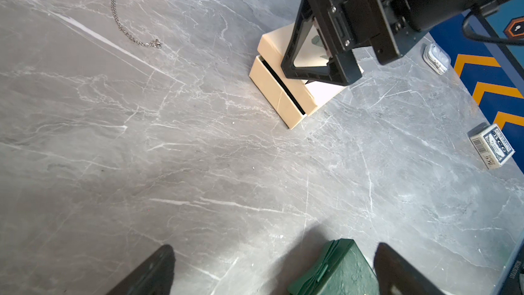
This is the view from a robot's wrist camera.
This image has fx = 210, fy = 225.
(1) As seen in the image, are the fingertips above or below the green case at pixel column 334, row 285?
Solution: above
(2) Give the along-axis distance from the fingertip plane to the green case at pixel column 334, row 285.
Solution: 4.0 cm
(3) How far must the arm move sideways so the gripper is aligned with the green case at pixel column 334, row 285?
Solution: 5.0 cm to the right
